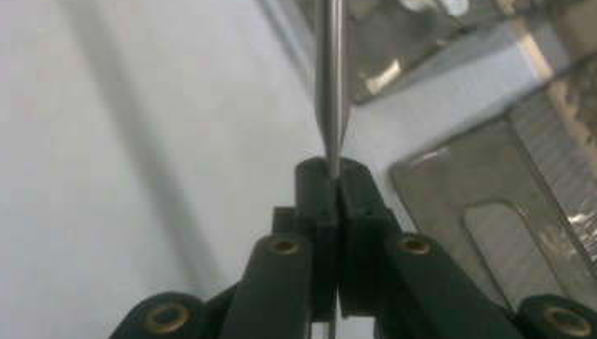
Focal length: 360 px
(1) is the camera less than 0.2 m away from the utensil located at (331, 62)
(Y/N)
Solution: Y.
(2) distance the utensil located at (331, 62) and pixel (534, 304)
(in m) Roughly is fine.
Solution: 0.06 m.
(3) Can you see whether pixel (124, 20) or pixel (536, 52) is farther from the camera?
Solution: Pixel (536, 52).
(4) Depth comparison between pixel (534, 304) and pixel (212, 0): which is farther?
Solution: Pixel (212, 0).
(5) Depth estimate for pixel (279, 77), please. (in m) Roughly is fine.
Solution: 0.20 m.
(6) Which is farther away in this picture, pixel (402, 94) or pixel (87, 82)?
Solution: Pixel (402, 94).
